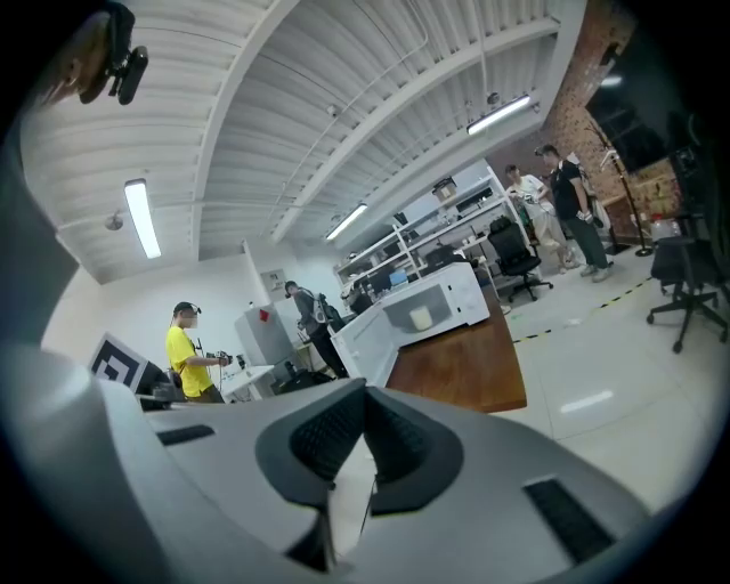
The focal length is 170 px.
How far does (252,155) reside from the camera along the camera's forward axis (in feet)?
4.562

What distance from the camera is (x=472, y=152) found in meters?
2.412

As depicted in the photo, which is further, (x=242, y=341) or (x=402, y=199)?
(x=402, y=199)

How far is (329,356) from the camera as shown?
2.204m

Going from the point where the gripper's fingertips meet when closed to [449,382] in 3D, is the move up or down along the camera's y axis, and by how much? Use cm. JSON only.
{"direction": "down", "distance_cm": 19.8}

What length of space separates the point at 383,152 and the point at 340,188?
95.9 centimetres

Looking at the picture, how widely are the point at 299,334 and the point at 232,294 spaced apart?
1319 millimetres

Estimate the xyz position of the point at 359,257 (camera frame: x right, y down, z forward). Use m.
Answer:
(-0.108, -0.705, 3.719)

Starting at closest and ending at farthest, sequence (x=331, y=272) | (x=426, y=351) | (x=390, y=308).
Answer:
(x=426, y=351)
(x=390, y=308)
(x=331, y=272)

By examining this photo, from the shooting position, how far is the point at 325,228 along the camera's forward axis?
3.984 metres

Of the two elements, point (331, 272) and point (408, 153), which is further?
point (331, 272)

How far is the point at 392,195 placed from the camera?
350.0 centimetres

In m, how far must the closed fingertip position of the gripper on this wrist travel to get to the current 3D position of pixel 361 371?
0.390

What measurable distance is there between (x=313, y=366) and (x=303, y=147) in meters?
3.094

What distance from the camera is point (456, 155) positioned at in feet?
8.490

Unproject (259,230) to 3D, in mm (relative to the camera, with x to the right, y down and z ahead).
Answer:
(-1934, -1075, 2795)

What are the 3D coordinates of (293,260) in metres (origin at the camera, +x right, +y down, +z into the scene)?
(-1.424, -0.578, 3.286)

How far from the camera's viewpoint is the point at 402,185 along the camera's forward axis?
330.8 cm

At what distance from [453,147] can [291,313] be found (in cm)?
402.2

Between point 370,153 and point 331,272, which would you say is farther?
point 331,272

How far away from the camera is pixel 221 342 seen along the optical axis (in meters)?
2.090

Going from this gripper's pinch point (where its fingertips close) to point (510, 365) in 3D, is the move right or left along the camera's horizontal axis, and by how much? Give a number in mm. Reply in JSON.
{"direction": "right", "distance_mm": 369}

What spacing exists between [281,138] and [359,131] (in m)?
0.898

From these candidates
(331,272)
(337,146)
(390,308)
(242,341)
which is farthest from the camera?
(331,272)

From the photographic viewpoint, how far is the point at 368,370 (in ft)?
1.620

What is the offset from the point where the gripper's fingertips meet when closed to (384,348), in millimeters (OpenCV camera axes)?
(85, 176, 540)

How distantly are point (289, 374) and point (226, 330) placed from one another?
1.218m
